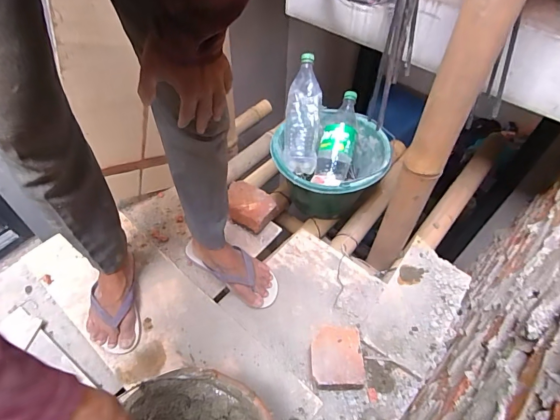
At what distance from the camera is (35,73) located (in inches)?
17.32

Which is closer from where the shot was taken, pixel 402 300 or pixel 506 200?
pixel 402 300

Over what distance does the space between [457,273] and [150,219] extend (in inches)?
29.77

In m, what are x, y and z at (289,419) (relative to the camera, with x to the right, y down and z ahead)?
(0.018, 0.385, 0.627)

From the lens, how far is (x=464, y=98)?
563mm

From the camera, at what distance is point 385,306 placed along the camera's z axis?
78.9 cm

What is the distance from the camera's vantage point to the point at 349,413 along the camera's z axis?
647 millimetres

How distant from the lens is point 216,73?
50.0 centimetres

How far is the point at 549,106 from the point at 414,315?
45.4 cm

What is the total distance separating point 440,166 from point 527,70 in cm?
22.4

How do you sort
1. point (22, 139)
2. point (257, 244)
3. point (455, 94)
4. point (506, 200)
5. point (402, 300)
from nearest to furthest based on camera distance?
point (22, 139), point (455, 94), point (402, 300), point (257, 244), point (506, 200)

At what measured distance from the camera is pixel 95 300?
2.432 ft

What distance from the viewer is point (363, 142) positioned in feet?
3.150

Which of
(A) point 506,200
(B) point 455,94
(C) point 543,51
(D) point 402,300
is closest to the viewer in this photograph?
(B) point 455,94

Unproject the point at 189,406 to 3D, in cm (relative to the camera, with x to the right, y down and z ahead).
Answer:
(-14.3, 30.9, 52.9)

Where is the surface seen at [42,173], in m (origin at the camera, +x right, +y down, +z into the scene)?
(-0.333, -0.049, 0.496)

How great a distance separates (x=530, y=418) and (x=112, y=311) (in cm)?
70.1

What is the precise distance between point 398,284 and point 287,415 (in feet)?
1.246

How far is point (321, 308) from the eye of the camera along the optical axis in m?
0.792

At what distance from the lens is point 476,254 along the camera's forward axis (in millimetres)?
1414

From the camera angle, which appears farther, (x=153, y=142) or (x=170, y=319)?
(x=153, y=142)

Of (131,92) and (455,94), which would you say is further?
(131,92)

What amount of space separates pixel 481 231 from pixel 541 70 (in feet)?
2.754
